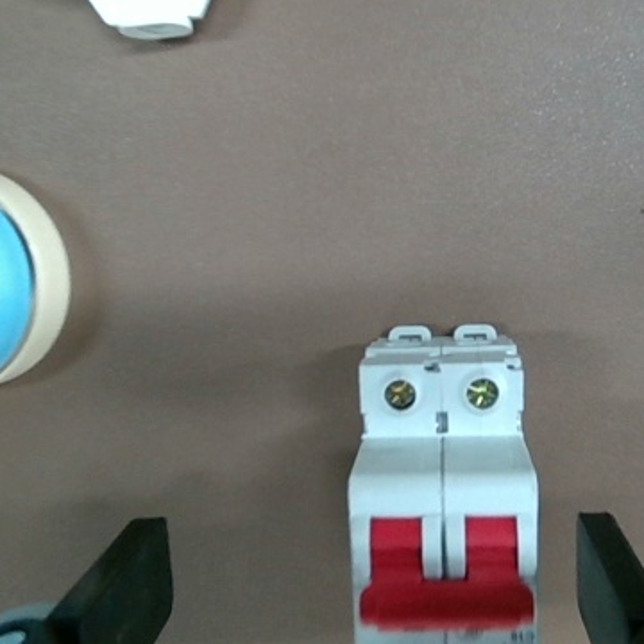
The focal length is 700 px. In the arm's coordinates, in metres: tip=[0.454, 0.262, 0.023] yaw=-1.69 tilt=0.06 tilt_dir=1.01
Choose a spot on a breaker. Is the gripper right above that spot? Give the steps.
Breaker: at (442, 514)
Going straight down, the gripper lands at: (373, 528)
Offset right in the picture ≈ 0.017 m
Offset up in the picture ≈ 0.019 m
Picture right, in the arm's axes = (cos(yaw), sin(yaw)) = (cos(-1.69), sin(-1.69)) = (-0.119, -0.993)
Picture up, in the arm's axes = (-sin(yaw), cos(yaw)) = (0.993, -0.119)
Move = offset right * picture right + offset up * picture up = 0.017 * (-0.119, -0.993) + 0.019 * (0.993, -0.119) = (0.017, -0.019) m
Target = tip + move = (0.454, 0.262) + (0.017, -0.019) = (0.471, 0.243) m
Distance to move = sqrt(0.017^2 + (-0.019)^2) = 0.025 m
Lined up (within 0.02 m)? 0.025 >= 0.02, so no
